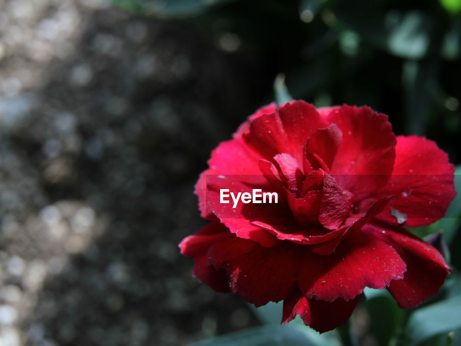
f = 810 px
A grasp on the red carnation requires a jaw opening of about 0.05m.
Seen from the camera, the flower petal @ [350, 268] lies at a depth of 0.13m.
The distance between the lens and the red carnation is 0.13m.
